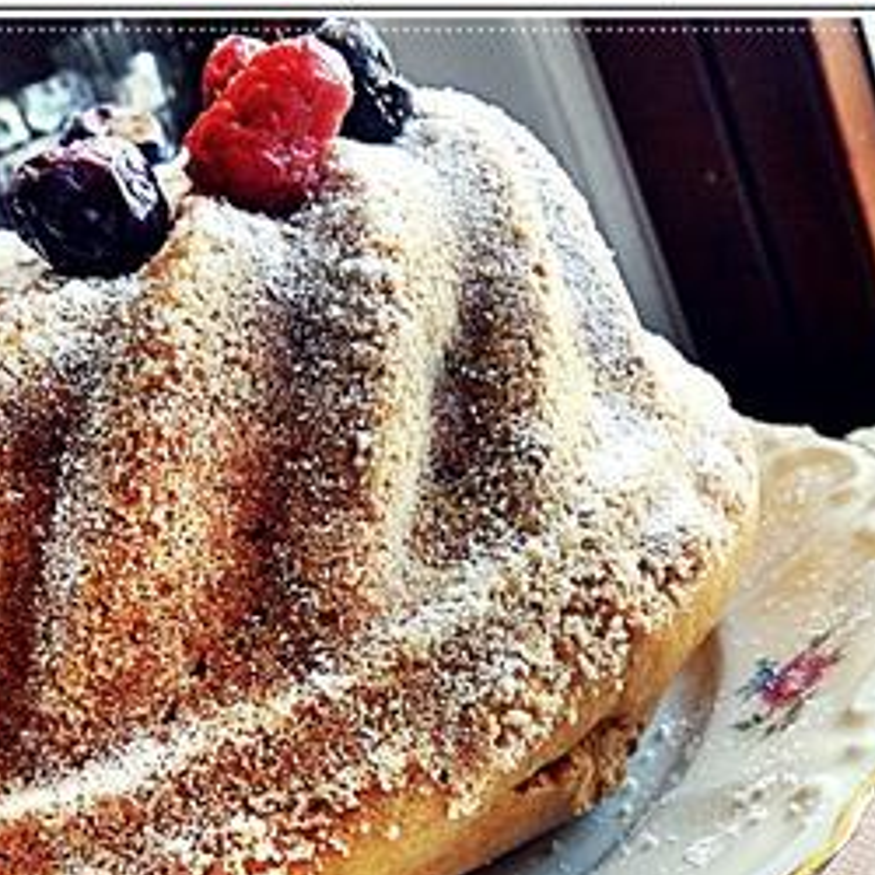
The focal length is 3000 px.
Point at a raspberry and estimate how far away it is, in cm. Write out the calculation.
Pixel: (271, 127)
Endpoints: (218, 194), (330, 50)
Apparent size = √((330 - 218)² + (194 - 50)²) = 182 px
Physical size ≈ 3.2 cm
Depth = focal length · physical size / apparent size = 3000 · 3.2 / 182 = 52.7 cm
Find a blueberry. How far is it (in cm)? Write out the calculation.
Pixel: (89, 208)
Endpoints: (12, 187), (169, 225)
Apparent size = √((169 - 12)² + (225 - 187)²) = 162 px
Physical size ≈ 2.8 cm
Depth = focal length · physical size / apparent size = 3000 · 2.8 / 162 = 51.9 cm
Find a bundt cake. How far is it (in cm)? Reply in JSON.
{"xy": [183, 586], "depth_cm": 51.4}
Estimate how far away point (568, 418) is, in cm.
53.6
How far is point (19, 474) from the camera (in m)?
0.519
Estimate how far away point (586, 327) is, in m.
0.559
